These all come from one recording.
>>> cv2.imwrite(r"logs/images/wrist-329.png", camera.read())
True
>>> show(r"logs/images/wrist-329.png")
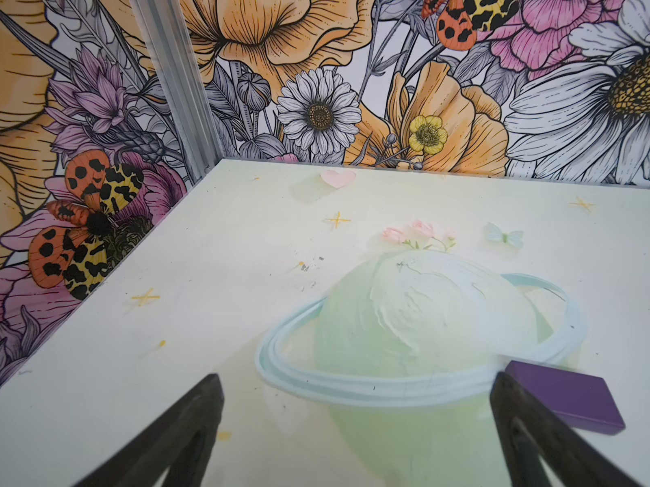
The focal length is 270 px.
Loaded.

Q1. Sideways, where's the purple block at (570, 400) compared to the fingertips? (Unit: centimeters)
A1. Right by 13.7 cm

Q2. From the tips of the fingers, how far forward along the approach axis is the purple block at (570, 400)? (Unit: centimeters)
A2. Approximately 5.0 cm

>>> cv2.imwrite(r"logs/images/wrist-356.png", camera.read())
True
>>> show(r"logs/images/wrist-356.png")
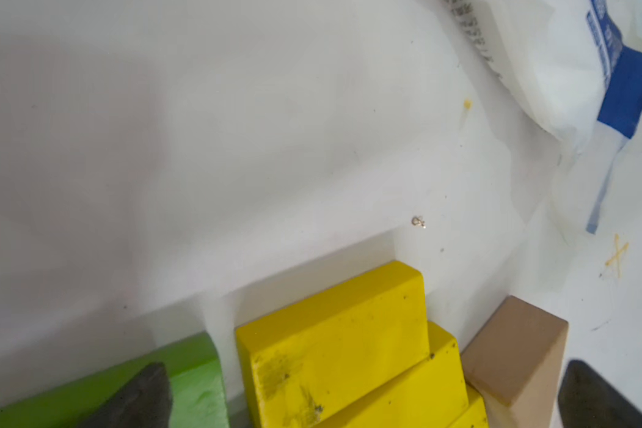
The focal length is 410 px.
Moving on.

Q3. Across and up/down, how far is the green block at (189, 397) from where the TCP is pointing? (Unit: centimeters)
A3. Left by 4.6 cm, down by 1.1 cm

